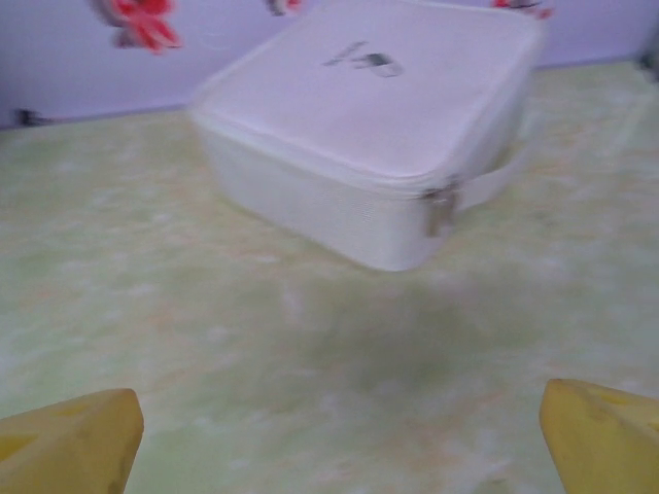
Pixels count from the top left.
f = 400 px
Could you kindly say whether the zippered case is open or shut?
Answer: It appears shut.
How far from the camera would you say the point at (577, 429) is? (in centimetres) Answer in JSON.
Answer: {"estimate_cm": 8.0}
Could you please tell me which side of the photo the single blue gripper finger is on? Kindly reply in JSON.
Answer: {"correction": "The gripper fingers are yellow, not blue, and there are two of them.", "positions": ["bottom left", "bottom right"]}
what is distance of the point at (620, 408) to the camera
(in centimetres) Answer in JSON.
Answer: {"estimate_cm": 7.3}
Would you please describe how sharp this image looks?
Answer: Rather soft and blurry.
